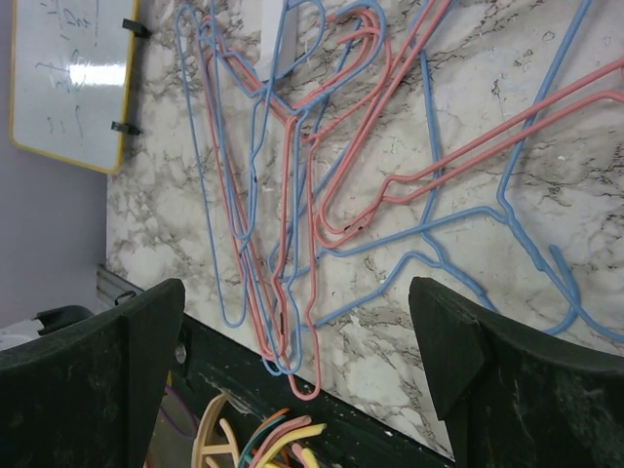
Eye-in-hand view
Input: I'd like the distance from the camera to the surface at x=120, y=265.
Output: approx. 0.691 meters
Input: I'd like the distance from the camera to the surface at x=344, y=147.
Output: approx. 0.318 meters
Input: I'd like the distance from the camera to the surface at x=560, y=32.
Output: approx. 0.209 meters
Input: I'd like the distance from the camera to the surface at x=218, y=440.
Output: approx. 0.460 meters
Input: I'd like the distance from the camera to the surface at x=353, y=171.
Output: approx. 0.313 meters
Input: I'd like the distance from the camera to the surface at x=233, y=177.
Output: approx. 0.430 meters
